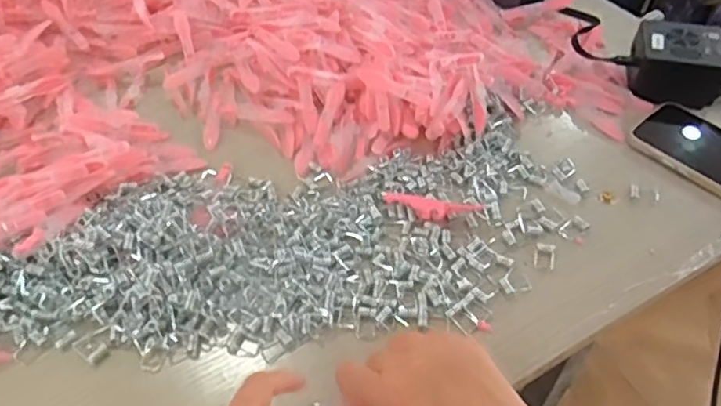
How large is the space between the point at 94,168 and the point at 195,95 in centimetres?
14.1

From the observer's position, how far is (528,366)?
1.303 ft

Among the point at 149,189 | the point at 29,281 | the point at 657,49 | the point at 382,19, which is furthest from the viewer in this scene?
the point at 382,19

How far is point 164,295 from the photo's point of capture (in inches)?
16.26

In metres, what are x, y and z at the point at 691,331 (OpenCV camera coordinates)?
(0.668, 0.259, 1.173)

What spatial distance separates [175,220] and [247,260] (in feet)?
0.223

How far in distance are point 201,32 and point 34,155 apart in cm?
21.3

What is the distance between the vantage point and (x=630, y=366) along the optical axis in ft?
3.799

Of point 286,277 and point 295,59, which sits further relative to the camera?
point 295,59

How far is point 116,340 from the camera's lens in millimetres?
402

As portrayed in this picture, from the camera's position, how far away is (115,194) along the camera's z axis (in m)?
0.481

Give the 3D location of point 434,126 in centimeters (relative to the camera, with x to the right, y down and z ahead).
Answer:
(6.3, -6.5, 50.1)

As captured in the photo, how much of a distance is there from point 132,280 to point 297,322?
4.83 inches

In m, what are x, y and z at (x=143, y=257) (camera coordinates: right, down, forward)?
(-0.160, 0.040, 0.430)

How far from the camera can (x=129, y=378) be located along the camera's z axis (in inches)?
15.35

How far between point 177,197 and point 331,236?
13.6 cm

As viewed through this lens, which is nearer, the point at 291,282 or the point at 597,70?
the point at 291,282

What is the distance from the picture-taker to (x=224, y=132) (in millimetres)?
550

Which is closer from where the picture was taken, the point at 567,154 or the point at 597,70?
the point at 567,154

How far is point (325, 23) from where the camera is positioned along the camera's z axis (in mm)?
593

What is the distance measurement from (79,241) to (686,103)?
0.533 metres

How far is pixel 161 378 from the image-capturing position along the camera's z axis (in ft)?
1.277

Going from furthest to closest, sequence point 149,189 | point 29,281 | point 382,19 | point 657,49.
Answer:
point 382,19, point 657,49, point 149,189, point 29,281
